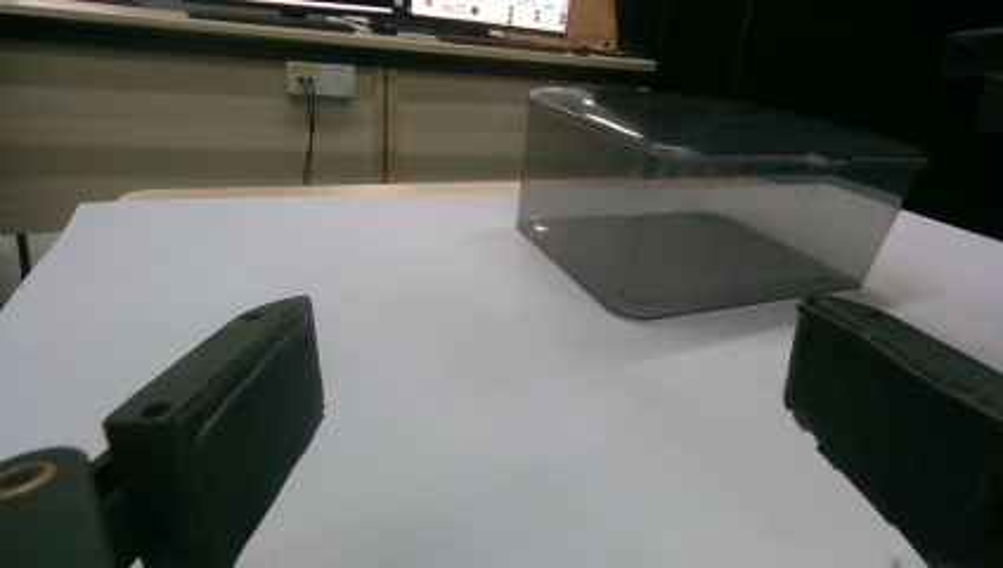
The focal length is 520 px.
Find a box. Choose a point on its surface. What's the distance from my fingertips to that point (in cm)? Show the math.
Where the fingertips would meet: pixel (546, 318), depth ≈ 11.4 cm
Box: pixel (708, 202), depth ≈ 27.3 cm
Ahead = object depth − fingertip depth = 27.3 − 11.4 = 15.9 cm
Right of the fingertips ≈ 10.0 cm
Down from the fingertips ≈ -5.1 cm
Total distance = √(ahead² + right² + down²) = √(15.9² + 10.0² + (-5.1)²) = 19.5 cm
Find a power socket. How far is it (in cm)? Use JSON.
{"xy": [318, 79], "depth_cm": 131.8}
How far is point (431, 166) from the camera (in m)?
1.62
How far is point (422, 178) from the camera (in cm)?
163.1
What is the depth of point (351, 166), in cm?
149.0
